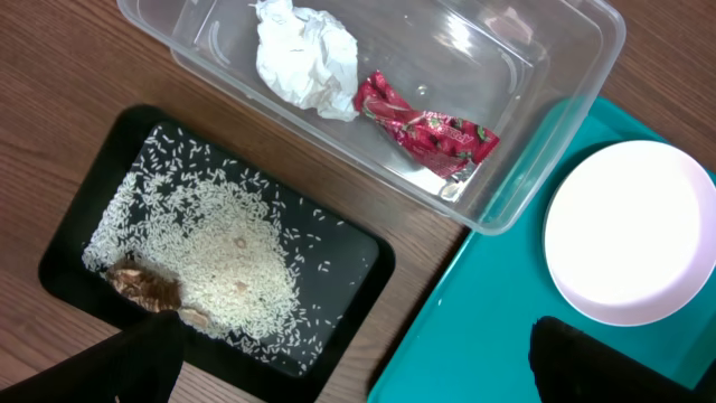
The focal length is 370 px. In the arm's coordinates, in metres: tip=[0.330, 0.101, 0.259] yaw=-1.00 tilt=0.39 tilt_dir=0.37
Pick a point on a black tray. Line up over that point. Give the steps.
Black tray: pixel (344, 290)
Spot straight below the gripper: (336, 216)
Error right in the image ≈ 0.008 m
Error up in the image ≈ -0.075 m
Image right, in the arm's axes = (cos(yaw), sin(yaw)) = (cos(-1.00), sin(-1.00)) = (0.540, -0.841)
Image up, in the arm's axes = (-sin(yaw), cos(yaw)) = (0.841, 0.540)
Move = error right · image right + error up · image up = 0.008 · (0.540, -0.841) + (-0.075) · (0.841, 0.540) = (-0.059, -0.047) m
New position = tip + move = (0.330, 0.101) + (-0.059, -0.047) = (0.271, 0.054) m
Distance to move = √((-0.059)² + (-0.047)²) = 0.075 m
Lined up before moving (within 0.02 m)? 0.075 ≥ 0.02, so no
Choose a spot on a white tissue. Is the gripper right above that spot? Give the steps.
White tissue: pixel (307, 56)
Spot straight below the gripper: (336, 216)
Error right in the image ≈ -0.026 m
Error up in the image ≈ 0.139 m
Image right, in the arm's axes = (cos(yaw), sin(yaw)) = (cos(-1.00), sin(-1.00)) = (0.540, -0.841)
Image up, in the arm's axes = (-sin(yaw), cos(yaw)) = (0.841, 0.540)
Move = error right · image right + error up · image up = -0.026 · (0.540, -0.841) + 0.139 · (0.841, 0.540) = (0.103, 0.097) m
New position = tip + move = (0.330, 0.101) + (0.103, 0.097) = (0.433, 0.198) m
Distance to move = √(0.103² + 0.097²) = 0.141 m
Lined up (within 0.02 m)? 0.141 ≥ 0.02, so no
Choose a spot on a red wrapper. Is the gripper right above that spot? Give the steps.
Red wrapper: pixel (445, 141)
Spot straight below the gripper: (336, 216)
Error right in the image ≈ 0.091 m
Error up in the image ≈ 0.069 m
Image right, in the arm's axes = (cos(yaw), sin(yaw)) = (cos(-1.00), sin(-1.00)) = (0.540, -0.841)
Image up, in the arm's axes = (-sin(yaw), cos(yaw)) = (0.841, 0.540)
Move = error right · image right + error up · image up = 0.091 · (0.540, -0.841) + 0.069 · (0.841, 0.540) = (0.107, -0.039) m
New position = tip + move = (0.330, 0.101) + (0.107, -0.039) = (0.437, 0.062) m
Distance to move = √(0.107² + (-0.039)²) = 0.114 m
Lined up (within 0.02 m)? 0.114 ≥ 0.02, so no
